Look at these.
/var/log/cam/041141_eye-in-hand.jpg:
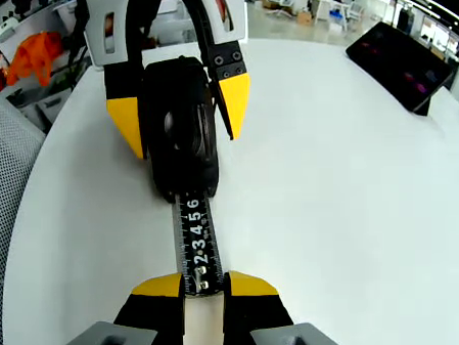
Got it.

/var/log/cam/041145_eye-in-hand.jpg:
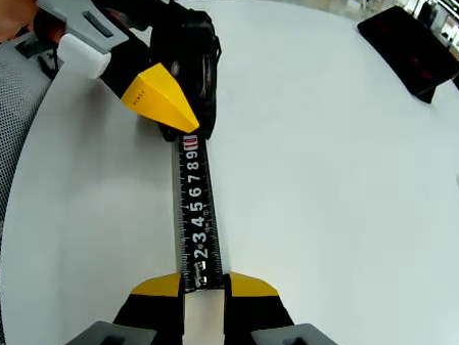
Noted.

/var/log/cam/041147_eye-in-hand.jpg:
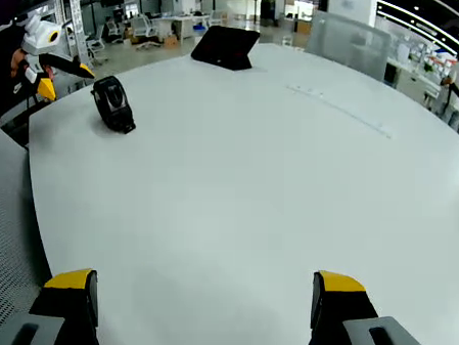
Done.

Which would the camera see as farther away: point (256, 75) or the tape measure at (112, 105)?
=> Farther: point (256, 75)
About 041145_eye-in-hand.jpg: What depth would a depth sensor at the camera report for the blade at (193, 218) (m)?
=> Somewhere near 0.122 m.
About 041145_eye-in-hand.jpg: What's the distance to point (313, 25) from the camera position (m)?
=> I'd say 0.324 m.
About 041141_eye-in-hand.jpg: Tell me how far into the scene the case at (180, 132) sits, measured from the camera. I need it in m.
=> Close to 0.126 m.
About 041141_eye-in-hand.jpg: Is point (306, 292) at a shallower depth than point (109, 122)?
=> yes
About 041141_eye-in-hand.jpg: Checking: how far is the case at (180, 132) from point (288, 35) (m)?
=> Around 2.994 m.
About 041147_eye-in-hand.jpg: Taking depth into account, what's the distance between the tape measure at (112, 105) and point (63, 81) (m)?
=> That's roughly 1.049 m.
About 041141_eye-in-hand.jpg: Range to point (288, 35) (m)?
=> About 2.386 m.
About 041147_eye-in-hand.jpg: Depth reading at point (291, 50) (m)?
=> About 0.826 m.
